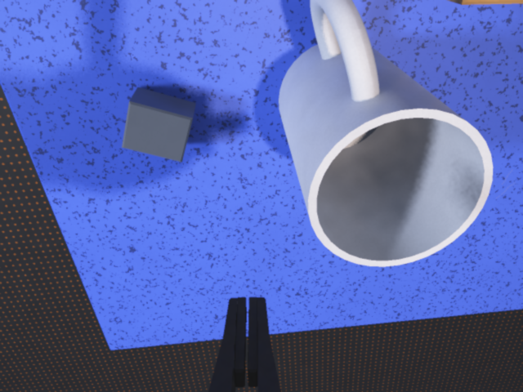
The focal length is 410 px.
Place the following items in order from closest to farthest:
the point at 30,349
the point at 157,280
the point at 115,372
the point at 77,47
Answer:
the point at 77,47 < the point at 157,280 < the point at 30,349 < the point at 115,372

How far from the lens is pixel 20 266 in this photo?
1395 millimetres

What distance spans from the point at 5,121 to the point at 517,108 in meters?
1.23

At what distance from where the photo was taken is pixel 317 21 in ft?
0.62

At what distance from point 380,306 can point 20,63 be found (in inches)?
11.84

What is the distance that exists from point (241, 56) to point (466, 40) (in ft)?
0.41

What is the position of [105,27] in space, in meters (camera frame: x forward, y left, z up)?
(0.213, 0.080, 0.086)

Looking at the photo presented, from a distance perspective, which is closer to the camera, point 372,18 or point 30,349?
point 372,18

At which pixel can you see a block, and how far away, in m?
(158, 124), 0.217 m

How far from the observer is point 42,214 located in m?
1.29

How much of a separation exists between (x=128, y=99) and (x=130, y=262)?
122 millimetres

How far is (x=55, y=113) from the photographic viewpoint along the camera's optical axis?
23.6cm

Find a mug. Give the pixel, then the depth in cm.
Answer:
(390, 166), 21.8 cm

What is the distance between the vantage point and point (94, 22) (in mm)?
212

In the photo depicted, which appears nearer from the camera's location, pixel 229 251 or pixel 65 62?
pixel 65 62

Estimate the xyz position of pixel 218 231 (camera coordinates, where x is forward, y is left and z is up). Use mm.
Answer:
(287, 30, -25)

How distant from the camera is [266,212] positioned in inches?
11.08

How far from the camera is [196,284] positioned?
1.025ft

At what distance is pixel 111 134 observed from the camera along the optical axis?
0.24 meters
